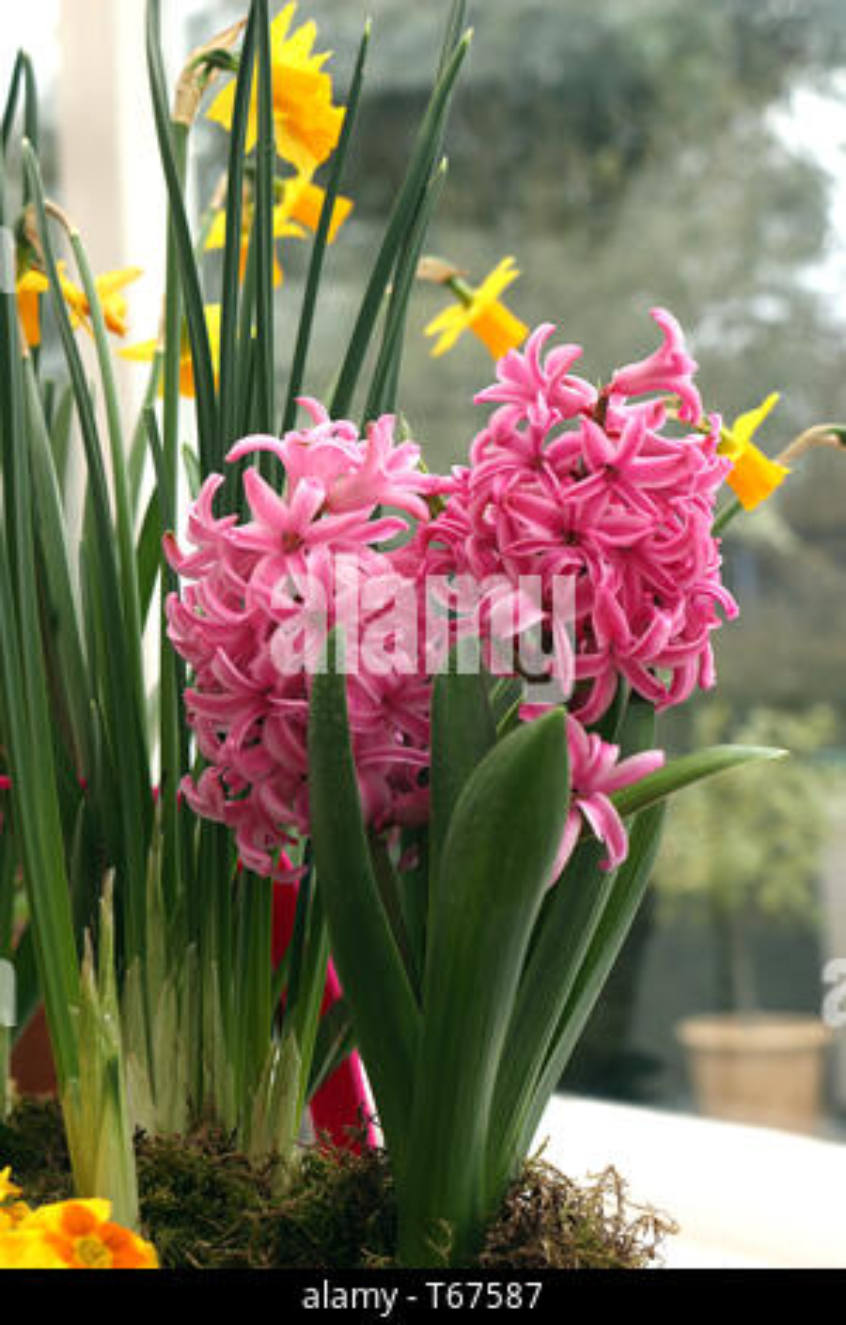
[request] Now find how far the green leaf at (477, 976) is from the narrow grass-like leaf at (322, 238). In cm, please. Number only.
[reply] 26.3
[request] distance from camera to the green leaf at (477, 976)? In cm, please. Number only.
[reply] 61.1
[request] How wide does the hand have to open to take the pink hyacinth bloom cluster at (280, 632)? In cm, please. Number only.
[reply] 7.7
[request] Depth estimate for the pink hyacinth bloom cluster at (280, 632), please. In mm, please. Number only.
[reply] 629
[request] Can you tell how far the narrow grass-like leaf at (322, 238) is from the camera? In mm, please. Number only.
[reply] 729
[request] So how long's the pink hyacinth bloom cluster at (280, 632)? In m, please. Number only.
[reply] 0.139
